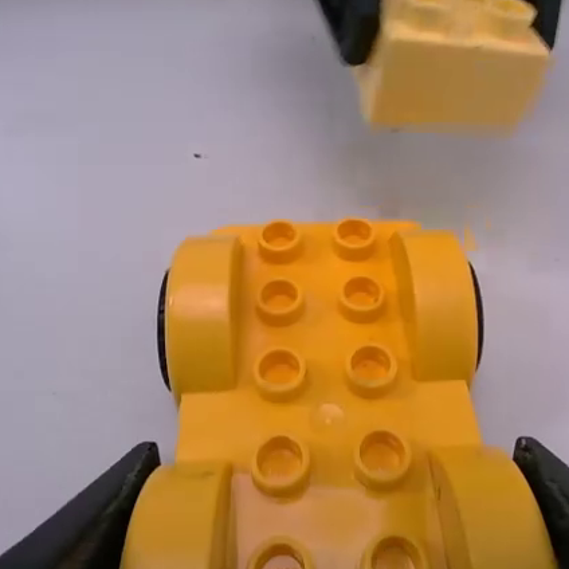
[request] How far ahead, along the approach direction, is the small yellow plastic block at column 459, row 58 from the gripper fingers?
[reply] Roughly 1.4 inches.
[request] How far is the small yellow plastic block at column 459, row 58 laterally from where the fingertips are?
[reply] Right: 0.9 inches.
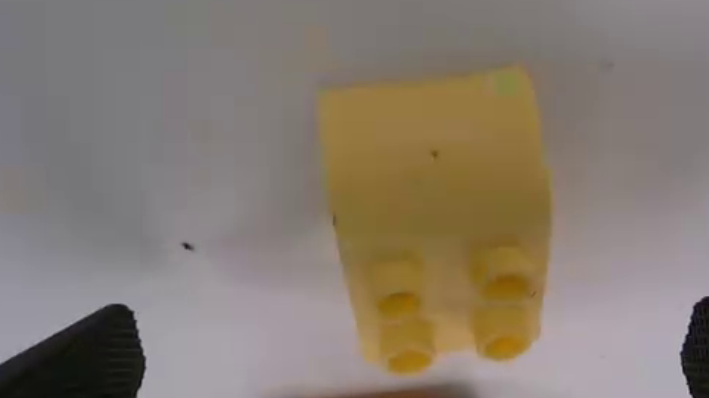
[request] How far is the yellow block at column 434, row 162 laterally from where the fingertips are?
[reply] Right: 0.1 inches.
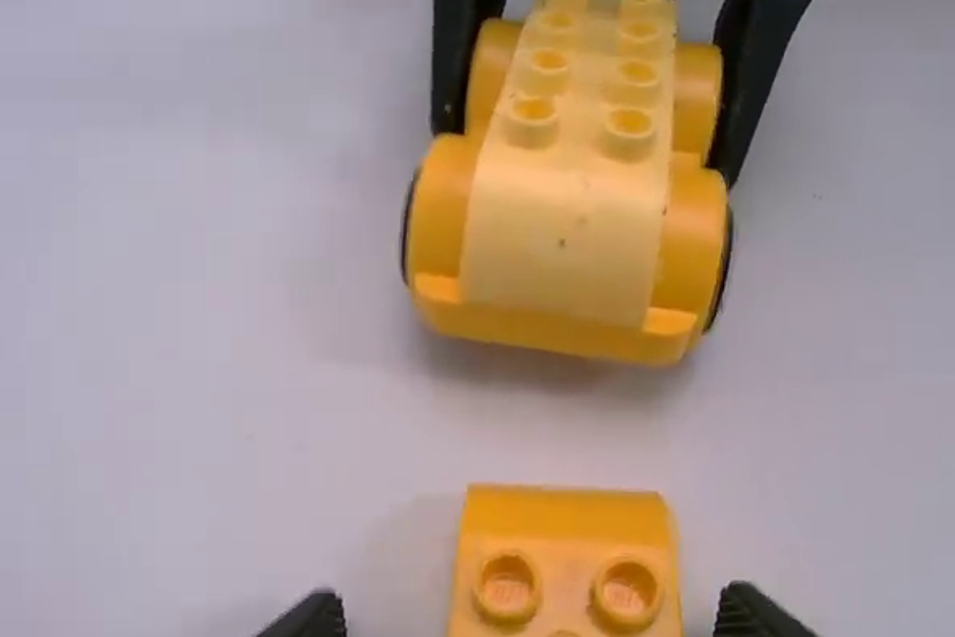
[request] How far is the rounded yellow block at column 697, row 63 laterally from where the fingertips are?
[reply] Right: 1.4 inches.
